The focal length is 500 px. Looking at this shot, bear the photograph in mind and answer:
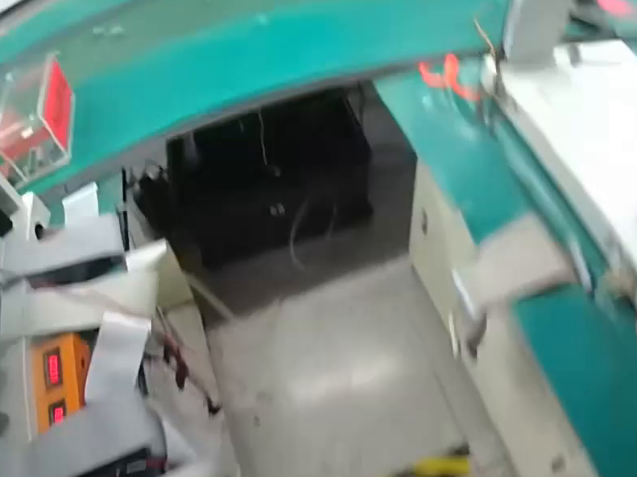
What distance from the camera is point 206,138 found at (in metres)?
1.550

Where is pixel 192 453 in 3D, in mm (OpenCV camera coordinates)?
(-210, 324, 708)

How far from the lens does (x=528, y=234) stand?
30.30 inches

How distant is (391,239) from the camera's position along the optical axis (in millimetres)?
1692

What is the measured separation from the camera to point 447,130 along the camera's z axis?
94.7 cm

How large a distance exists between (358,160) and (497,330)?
83.2 centimetres

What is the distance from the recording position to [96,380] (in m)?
0.692

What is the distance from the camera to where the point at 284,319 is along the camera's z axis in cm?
156.1

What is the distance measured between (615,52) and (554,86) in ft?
0.889

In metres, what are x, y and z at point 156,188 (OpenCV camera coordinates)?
(-0.572, -0.189, 1.670)

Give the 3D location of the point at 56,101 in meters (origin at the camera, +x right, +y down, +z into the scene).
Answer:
(-0.604, -0.331, 0.984)

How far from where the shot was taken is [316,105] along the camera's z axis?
5.065 ft

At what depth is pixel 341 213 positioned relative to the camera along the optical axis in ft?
5.212

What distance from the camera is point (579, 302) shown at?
0.702m
